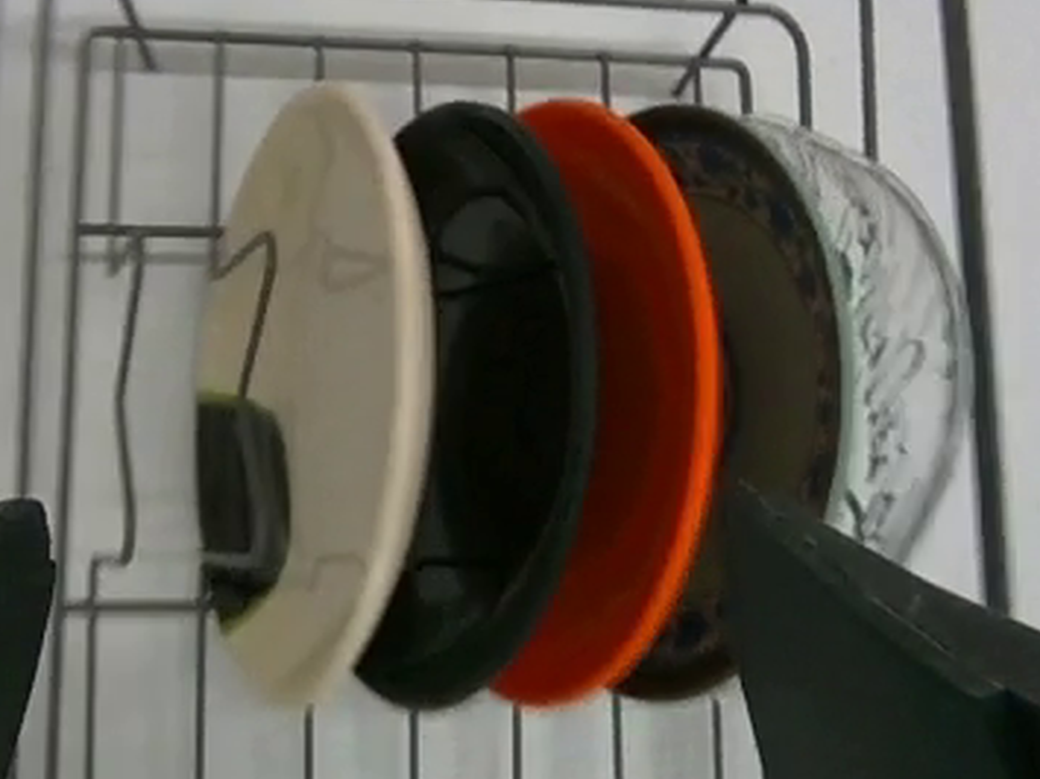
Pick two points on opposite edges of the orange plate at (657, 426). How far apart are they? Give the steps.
Real span ≈ 12.4 cm
Opposite edges: (603, 687), (627, 122)
Apparent span = sqrt((627 - 603)^2 + (687 - 122)^2) = 566 px
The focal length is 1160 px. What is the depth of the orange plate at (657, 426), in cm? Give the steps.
Depth = focal length * real span / apparent span = 1160 * 12.4 / 566 = 25.4 cm
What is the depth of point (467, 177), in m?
0.276
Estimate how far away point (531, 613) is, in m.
0.239
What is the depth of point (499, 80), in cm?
38.5
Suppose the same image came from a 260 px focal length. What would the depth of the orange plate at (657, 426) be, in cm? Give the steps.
Depth = focal length * real span / apparent span = 260 * 12.4 / 566 = 5.7 cm
